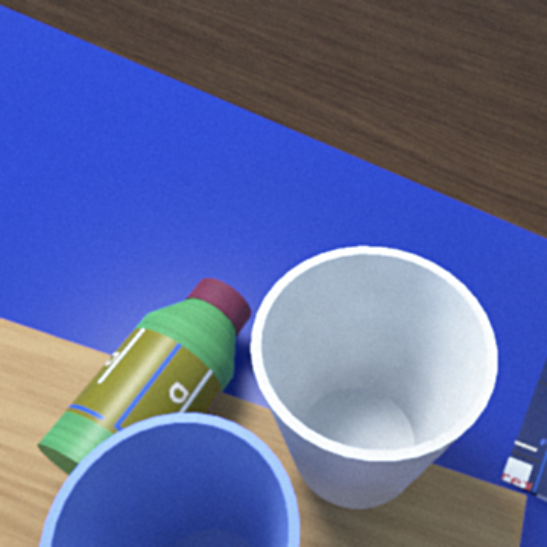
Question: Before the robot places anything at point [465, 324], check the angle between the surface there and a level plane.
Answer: 82°

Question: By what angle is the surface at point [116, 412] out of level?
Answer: 8°

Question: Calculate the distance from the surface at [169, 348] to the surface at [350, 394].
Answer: 89 mm

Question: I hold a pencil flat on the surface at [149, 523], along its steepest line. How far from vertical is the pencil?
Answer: 7°

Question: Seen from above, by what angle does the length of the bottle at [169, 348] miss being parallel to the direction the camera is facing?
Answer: 33°

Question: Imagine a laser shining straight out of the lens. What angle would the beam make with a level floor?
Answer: 53°

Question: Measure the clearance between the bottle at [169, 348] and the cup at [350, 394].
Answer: 28 mm

